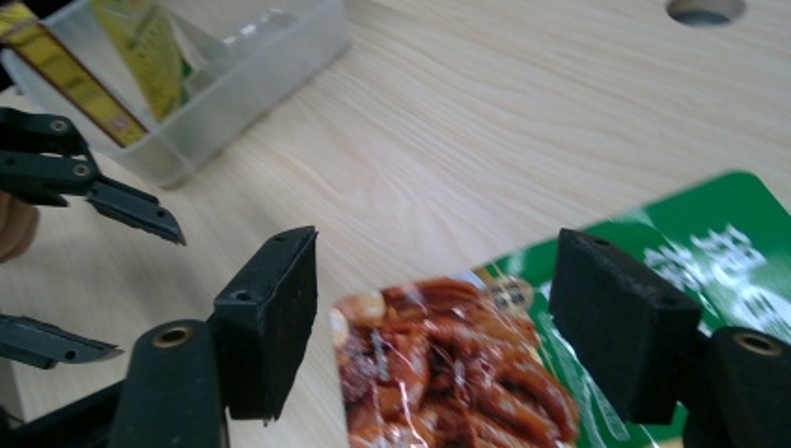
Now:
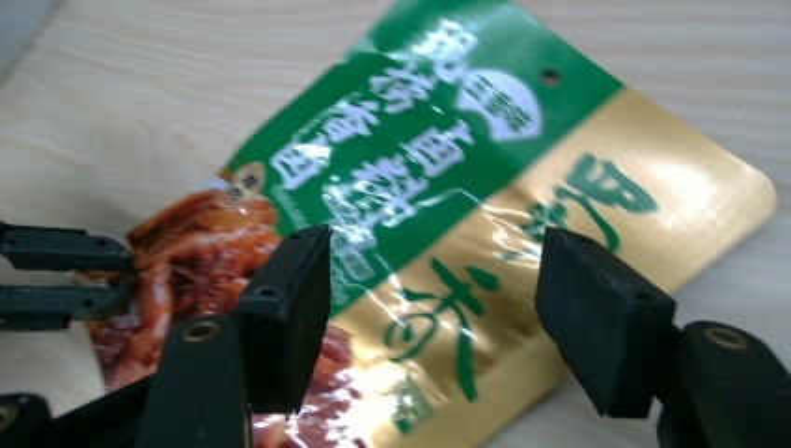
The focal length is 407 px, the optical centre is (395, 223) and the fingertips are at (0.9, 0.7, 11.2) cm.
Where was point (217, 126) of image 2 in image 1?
[476, 224]
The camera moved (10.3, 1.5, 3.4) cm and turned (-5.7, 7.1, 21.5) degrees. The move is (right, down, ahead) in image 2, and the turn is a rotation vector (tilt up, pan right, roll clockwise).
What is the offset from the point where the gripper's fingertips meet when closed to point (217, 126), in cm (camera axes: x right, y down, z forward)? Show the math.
Match in image 1: (476, 224)
Lens distortion: small
Without the rotation = (476, 224) rotated by (5.7, -7.1, -21.5) degrees = (413, 164)
Parallax in x = 413 - 217 = 196 px
Pixels from centre = 413 - 395 = 18 px
Depth = (focal length * move right - pixels from centre * move ahead) / parallax = (407 * 10.3 - 18 * 3.4) / 196 = (4192.1 - 61.2) / 196 = 4130.9 / 196 = 21.1 cm
Right of the camera = (x - centre x) * depth / focal length = (217 - 395) * 21.1 / 407 = -9.2 cm
Down from the camera = (y - centre y) * depth / focal length = (126 - 223) * 21.1 / 407 = -5.0 cm
From the fingertips = (right, down, depth) - fingertips = (-9.2, -5.0, 21.1) - (0.9, 0.7, 11.2) = (-10.1, -5.7, 9.9) cm
Between the fingers? no
